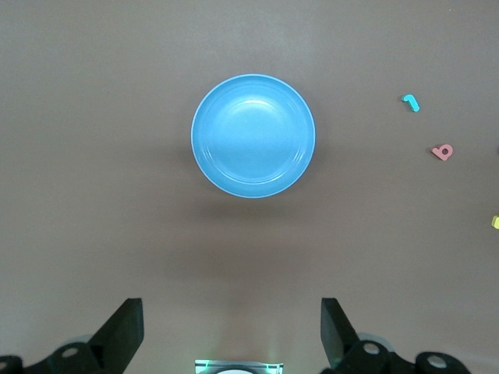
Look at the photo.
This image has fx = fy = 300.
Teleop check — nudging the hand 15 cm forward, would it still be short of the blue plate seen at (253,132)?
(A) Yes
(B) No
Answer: A
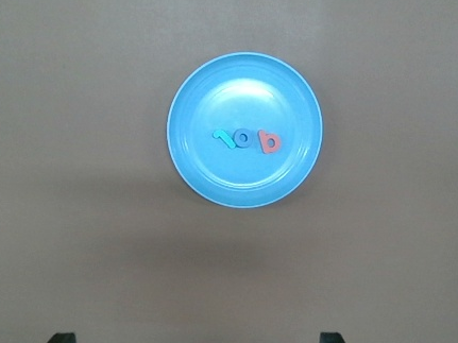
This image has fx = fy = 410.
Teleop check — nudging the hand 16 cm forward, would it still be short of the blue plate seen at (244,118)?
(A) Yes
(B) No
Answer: A
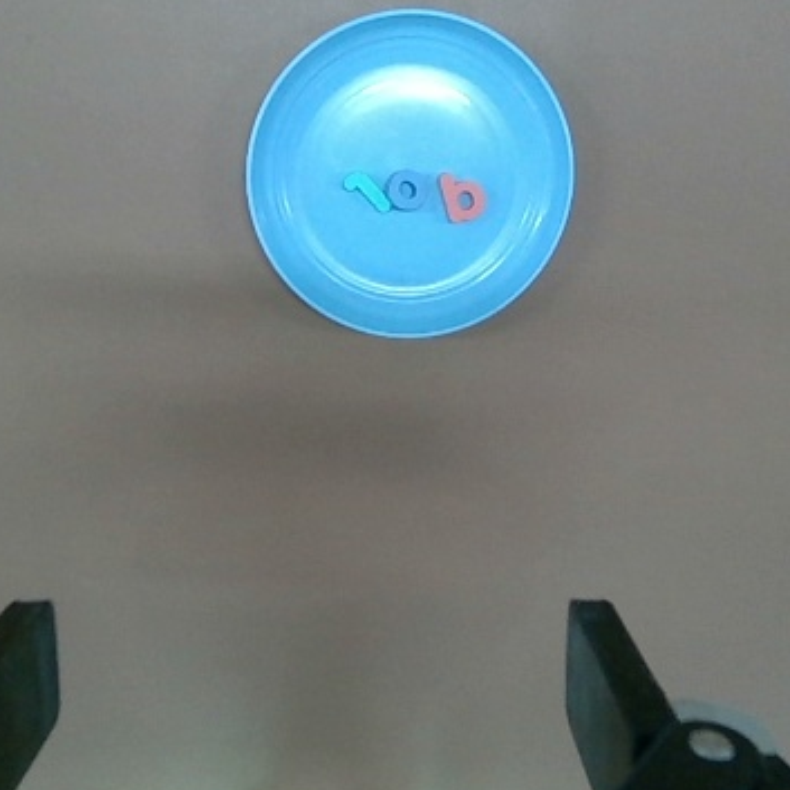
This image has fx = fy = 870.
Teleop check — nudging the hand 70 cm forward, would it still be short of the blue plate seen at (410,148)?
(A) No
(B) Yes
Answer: A
